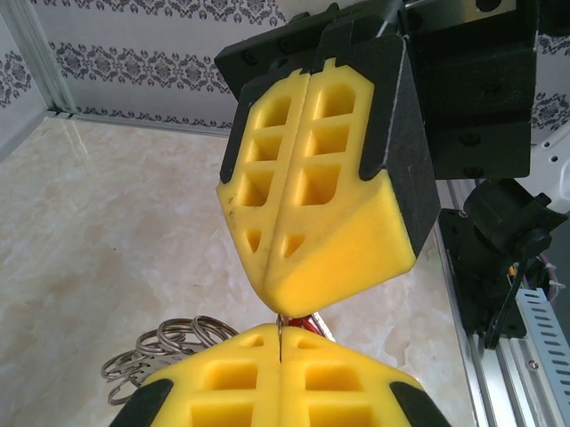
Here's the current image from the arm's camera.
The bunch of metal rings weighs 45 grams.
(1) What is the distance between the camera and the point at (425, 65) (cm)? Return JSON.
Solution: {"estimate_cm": 10.9}
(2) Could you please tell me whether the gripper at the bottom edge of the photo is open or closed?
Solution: Closed, or nearly so
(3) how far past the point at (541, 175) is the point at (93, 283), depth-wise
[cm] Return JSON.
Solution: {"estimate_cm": 8.7}
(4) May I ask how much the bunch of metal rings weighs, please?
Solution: 45 grams
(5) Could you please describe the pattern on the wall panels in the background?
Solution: Dark, ornate floral motifs
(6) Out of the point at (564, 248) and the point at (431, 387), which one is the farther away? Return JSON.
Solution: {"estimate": "point at (564, 248)"}
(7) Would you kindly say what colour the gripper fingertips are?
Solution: The gripper fingertips are yellow.
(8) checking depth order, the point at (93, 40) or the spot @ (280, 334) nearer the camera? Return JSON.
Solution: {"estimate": "spot @ (280, 334)"}
